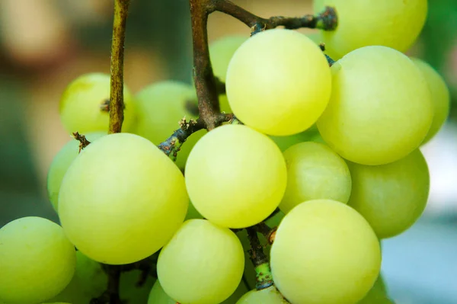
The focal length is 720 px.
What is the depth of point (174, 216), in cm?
11.4
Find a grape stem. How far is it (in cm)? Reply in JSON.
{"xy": [259, 260], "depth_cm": 11.8}
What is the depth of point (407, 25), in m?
0.14
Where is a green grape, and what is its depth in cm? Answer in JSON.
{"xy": [121, 199], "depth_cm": 10.8}
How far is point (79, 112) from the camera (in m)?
0.15
